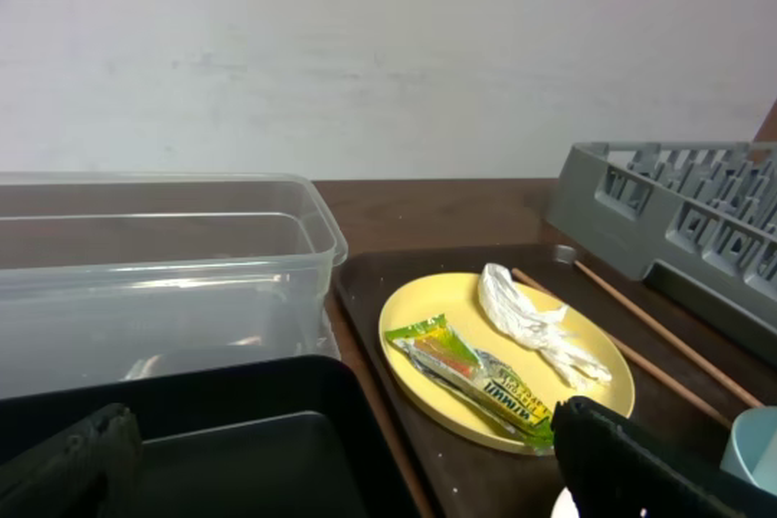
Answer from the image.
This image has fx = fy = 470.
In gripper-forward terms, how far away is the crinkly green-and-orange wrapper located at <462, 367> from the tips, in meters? 0.193 m.
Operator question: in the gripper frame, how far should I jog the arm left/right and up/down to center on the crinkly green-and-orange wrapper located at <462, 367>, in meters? Right: 0.084 m / down: 0.142 m.
